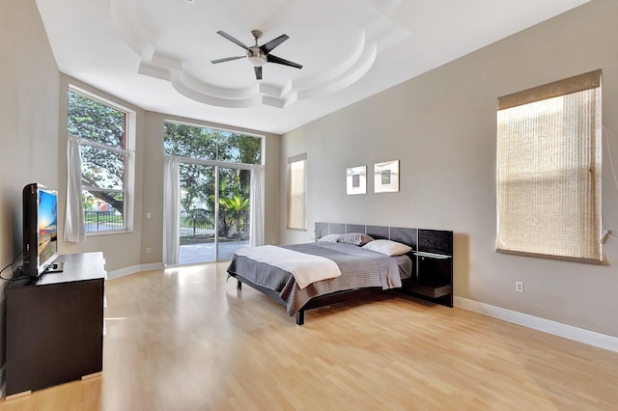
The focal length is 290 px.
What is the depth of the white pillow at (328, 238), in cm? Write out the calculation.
Endpoints: (317, 239), (339, 240)
True span ~ 37.9 cm
Apparent span = sqrt((339 - 317)**2 + (240 - 239)**2) = 22 px
Distance from the camera = focal length * true span / apparent span = 290 * 37.9 / 22 = 499.6 cm
